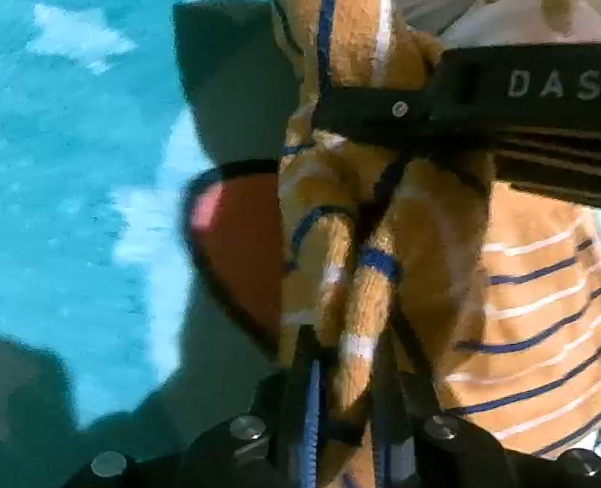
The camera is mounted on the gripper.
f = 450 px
how about point [357, 59], is it farther than 0.07 m from the camera

yep

Depth reading at point [61, 130]?

about 0.181 m

depth from camera for point [195, 102]

about 0.221 m

which one closer to camera, point [574, 224] or point [280, 481]?

point [280, 481]

ok so point [479, 481] and point [353, 0], which one is further away from the camera in this shot

point [353, 0]

